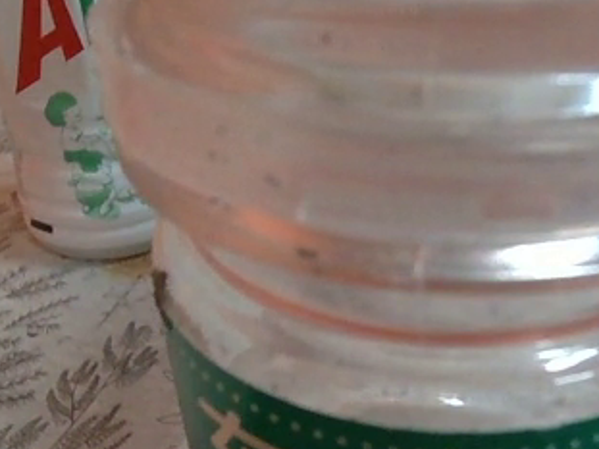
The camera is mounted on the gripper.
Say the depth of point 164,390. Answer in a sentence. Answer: Point 164,390 is at a depth of 9.3 inches.
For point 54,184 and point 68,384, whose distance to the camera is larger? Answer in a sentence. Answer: From the camera's viewpoint, the farther of point 54,184 and point 68,384 is point 54,184.
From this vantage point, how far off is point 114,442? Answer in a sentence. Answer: The estimated depth of point 114,442 from the camera is 8.6 inches.
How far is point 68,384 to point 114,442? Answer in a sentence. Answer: Measured point to point, point 68,384 and point 114,442 are 1.3 inches apart.
